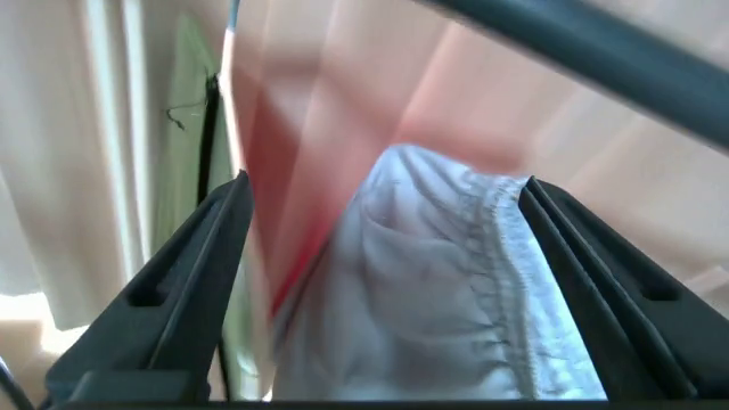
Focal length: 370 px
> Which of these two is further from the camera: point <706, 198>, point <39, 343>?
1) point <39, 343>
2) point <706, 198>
1)
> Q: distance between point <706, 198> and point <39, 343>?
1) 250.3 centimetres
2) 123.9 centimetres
2)
